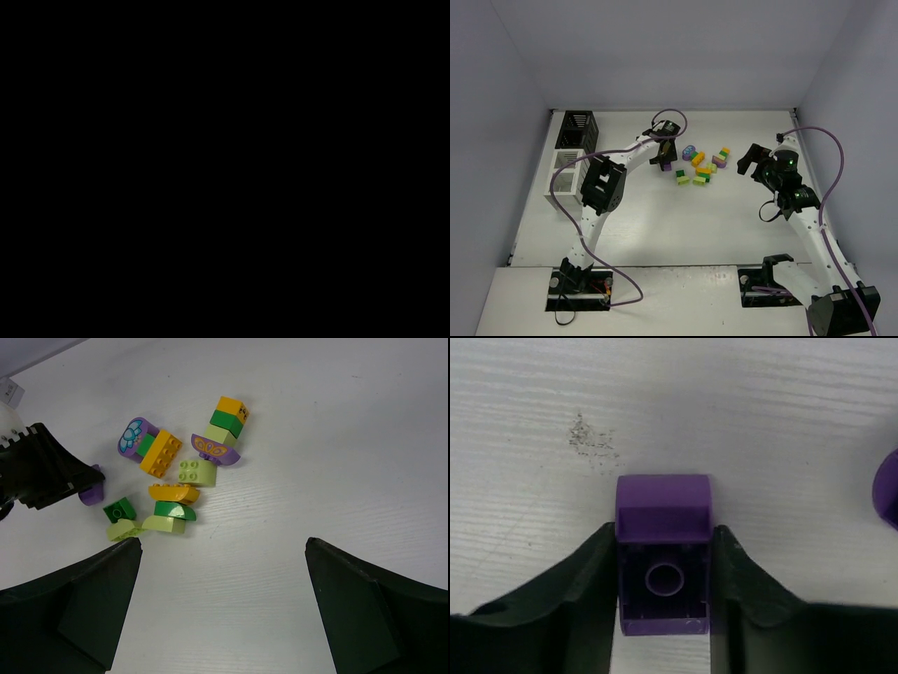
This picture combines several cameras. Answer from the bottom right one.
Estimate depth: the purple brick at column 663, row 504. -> 132 mm
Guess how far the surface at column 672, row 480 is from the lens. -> 138 mm
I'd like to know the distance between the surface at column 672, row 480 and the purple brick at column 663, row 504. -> 11 mm
